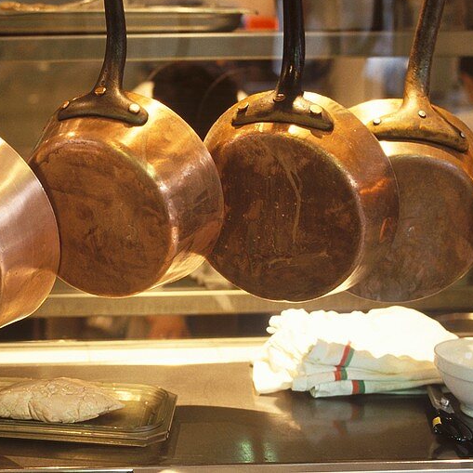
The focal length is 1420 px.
What's the camera's distance to the white folded napkin at 348,351 (m)? Just the number. -> 1.49
Pixel 331,70 is how far from the camera (m)? Just the number. -> 1.96
Tell me the distance from the viewpoint to pixel 335,191. Answer in m. Just the number. -> 1.34
How far from the camera would you say pixel 122,109 is (m)? Just the number. -> 1.35
dist the white folded napkin at 348,351 to pixel 122,109 (m)? Just the number. -> 0.38
Depth estimate for pixel 209,219, please. Answer in m. Just the number. -> 1.35
